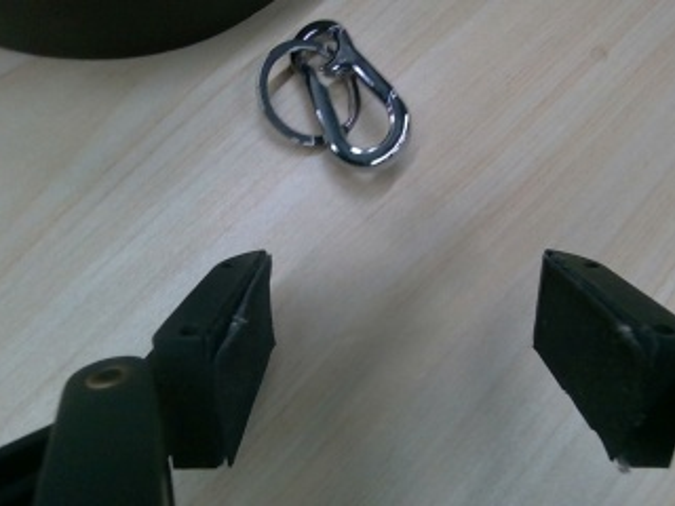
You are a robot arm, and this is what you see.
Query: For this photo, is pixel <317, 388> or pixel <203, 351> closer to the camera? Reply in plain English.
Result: Of pixel <317, 388> and pixel <203, 351>, the shallower in depth is pixel <203, 351>.
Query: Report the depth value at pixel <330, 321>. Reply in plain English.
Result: The distance from the camera to pixel <330, 321> comes out to 12.6 cm.
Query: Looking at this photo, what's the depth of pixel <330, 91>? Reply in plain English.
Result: Relative to the camera, pixel <330, 91> sits at a depth of 13.6 cm.
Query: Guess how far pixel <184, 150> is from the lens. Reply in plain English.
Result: The camera sees pixel <184, 150> at a depth of 12.9 cm.
